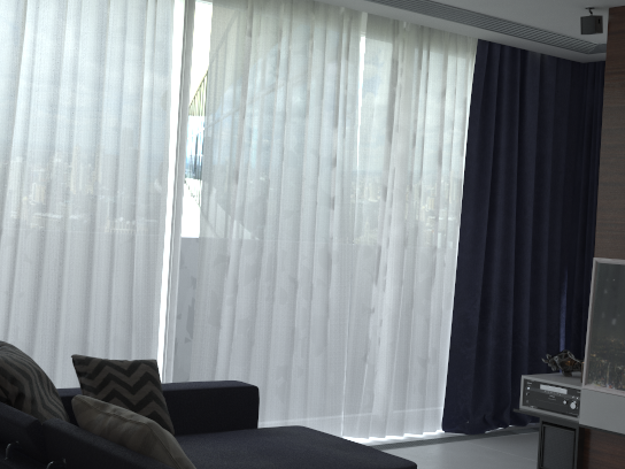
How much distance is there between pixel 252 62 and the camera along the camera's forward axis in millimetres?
5536

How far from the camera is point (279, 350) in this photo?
577cm

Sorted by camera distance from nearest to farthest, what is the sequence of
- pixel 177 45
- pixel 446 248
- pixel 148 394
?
pixel 148 394
pixel 177 45
pixel 446 248

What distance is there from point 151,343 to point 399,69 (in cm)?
232

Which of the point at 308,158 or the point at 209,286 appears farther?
the point at 308,158

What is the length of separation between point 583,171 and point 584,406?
2261 millimetres

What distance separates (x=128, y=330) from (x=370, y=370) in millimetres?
1730

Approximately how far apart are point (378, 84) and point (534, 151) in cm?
144

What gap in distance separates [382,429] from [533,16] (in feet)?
8.54

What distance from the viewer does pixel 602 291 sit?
5.55 metres

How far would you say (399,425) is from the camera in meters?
6.38

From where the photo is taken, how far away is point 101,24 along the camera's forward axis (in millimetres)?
4931

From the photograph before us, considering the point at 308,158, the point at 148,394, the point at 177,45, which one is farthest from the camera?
the point at 308,158

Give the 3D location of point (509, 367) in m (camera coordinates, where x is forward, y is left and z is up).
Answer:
(6.96, -1.31, -0.89)

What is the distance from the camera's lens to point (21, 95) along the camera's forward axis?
4.74 meters

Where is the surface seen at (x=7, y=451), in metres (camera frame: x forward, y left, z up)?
(3.34, 1.02, -0.72)

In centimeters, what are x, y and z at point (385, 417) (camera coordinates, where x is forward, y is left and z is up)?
(629, -44, -112)

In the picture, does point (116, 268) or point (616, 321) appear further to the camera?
point (616, 321)

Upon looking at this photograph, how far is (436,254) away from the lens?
255 inches

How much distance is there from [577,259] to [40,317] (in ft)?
13.2

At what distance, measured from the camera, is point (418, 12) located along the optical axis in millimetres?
5887

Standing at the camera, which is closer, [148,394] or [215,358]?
[148,394]

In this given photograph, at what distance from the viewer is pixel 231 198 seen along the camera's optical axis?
542 centimetres
